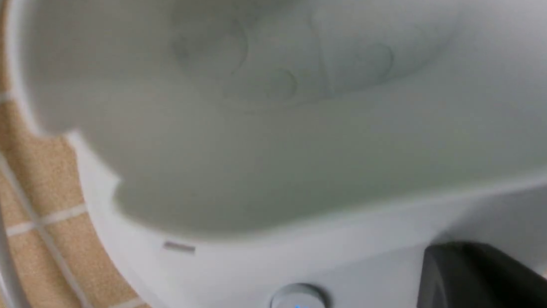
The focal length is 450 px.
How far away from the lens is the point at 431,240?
123 millimetres

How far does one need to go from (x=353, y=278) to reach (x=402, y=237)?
1.9 centimetres

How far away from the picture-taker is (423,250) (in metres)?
0.124

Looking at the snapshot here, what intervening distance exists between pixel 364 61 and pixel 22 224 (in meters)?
0.123

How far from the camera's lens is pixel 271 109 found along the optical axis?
11.1cm

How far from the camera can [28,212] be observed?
15.2cm

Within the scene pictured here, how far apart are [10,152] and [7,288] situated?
0.044 m

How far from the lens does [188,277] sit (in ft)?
0.410

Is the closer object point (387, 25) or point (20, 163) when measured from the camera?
point (387, 25)

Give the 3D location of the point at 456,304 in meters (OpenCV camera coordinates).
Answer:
(0.037, 0.031, 0.090)

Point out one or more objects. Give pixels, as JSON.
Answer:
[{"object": "cup holder", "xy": [287, 130]}]

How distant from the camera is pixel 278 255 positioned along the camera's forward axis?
0.125 m

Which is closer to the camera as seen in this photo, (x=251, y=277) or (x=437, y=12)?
(x=437, y=12)

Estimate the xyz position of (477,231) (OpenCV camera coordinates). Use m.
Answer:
(0.056, 0.021, 0.123)

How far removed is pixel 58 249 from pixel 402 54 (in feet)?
0.425

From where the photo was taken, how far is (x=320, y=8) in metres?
0.107

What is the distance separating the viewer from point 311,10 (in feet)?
0.351
